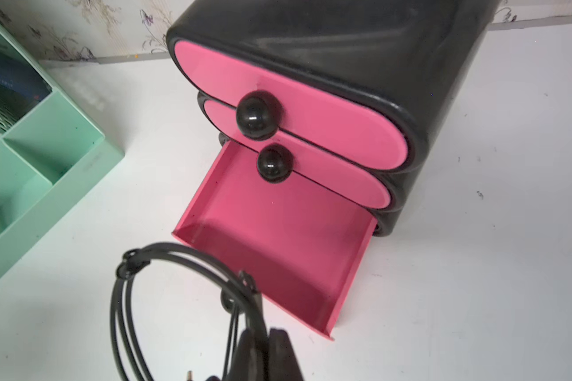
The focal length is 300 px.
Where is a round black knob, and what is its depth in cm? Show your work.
Position in the image: (274, 158)
Edge pixels: (274, 144), (274, 182)
Size in the image = 182 − 144 = 38 px
Real size ≈ 2.9 cm
Depth = focal length × real size / size in the image = 300 × 2.9 / 38 = 22.9 cm
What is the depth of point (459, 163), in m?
0.31
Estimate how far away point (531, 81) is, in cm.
32.9
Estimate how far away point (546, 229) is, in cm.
26.3
